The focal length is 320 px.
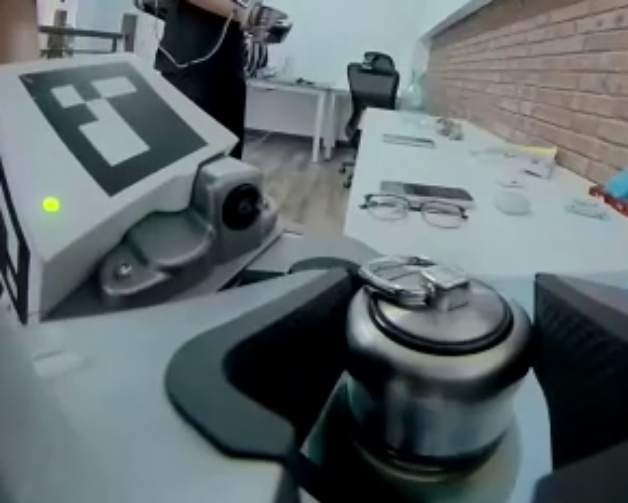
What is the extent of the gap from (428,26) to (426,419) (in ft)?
10.044

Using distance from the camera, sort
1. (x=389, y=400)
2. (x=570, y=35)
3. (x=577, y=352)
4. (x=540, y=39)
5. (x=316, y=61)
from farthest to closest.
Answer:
(x=316, y=61) > (x=540, y=39) > (x=570, y=35) > (x=389, y=400) > (x=577, y=352)

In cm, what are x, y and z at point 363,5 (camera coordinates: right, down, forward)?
(35.4, -257.9, 289.9)

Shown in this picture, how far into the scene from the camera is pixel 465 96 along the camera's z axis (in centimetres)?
159.9

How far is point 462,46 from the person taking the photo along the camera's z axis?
5.460 feet

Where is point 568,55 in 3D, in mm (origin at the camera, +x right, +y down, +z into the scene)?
(680, -516, 606)

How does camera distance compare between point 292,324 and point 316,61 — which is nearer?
point 292,324

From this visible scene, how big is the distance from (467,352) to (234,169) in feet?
0.319

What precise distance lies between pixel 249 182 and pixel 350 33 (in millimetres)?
3731

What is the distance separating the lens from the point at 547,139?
2.531 ft

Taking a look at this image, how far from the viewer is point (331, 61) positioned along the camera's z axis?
128.61 inches

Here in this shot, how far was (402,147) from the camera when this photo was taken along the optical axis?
0.712 meters

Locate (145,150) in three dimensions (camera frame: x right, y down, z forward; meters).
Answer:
(-0.058, -0.030, 0.112)

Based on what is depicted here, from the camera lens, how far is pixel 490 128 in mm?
1230

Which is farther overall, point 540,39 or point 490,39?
point 490,39

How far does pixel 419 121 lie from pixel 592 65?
2.145 ft

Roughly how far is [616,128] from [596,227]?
0.330 meters

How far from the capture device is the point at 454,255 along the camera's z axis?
33.9 centimetres

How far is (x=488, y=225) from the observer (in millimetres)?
391

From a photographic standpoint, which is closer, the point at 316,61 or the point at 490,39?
the point at 490,39

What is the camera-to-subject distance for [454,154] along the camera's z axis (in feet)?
2.276

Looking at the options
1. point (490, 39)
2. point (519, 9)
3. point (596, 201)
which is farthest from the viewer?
point (490, 39)

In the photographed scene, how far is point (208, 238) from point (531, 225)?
0.426 m
